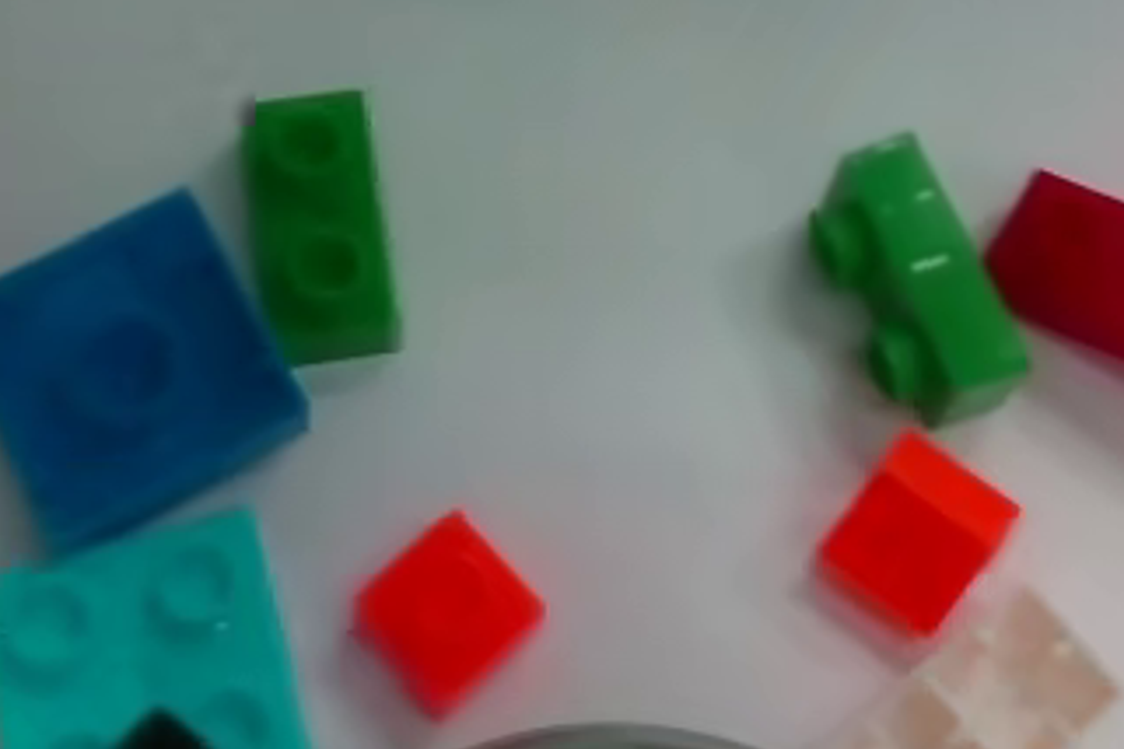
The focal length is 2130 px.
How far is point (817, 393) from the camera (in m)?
0.252
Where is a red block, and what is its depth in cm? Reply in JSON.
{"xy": [926, 523], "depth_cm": 23.3}
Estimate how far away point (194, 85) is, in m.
0.265
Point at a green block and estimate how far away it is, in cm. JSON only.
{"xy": [887, 236], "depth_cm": 24.7}
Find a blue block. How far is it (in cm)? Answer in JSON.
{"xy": [124, 369], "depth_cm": 24.0}
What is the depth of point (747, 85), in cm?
26.9
